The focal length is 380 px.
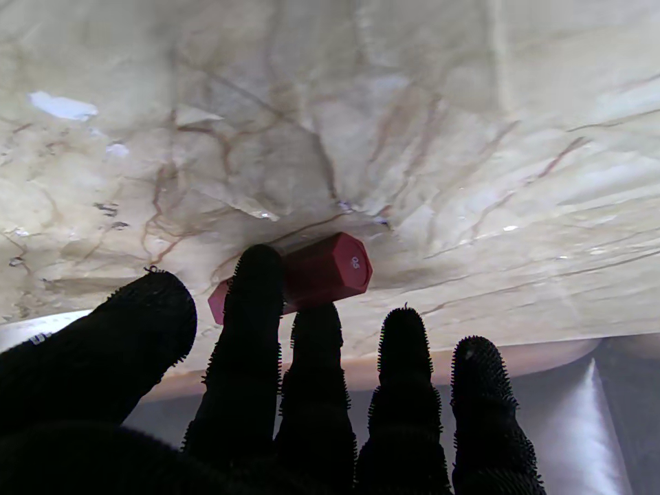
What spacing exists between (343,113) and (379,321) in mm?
204

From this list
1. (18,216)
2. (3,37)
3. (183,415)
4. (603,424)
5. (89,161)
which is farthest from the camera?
(183,415)

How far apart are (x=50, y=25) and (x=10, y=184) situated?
6.6cm

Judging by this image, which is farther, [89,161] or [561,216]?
[561,216]

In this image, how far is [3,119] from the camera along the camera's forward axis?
8.7cm

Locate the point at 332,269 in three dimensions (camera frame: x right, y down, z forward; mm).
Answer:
(1, 8, 131)

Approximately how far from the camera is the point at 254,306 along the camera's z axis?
4.46 inches

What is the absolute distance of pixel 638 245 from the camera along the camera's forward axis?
16.0cm

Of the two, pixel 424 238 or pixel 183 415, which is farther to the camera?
pixel 183 415

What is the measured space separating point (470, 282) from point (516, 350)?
0.213 m

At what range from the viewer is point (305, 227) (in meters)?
0.133

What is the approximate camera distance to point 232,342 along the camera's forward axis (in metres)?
0.105

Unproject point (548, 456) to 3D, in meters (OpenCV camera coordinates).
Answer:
(0.187, 0.179, 0.318)

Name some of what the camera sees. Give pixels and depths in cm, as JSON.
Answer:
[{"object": "lipstick", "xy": [321, 270], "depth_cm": 13.2}]

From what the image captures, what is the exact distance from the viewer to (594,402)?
326mm

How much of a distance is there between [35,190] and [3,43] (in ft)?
0.182

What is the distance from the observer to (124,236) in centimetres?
14.2

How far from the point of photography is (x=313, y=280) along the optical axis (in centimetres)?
13.5
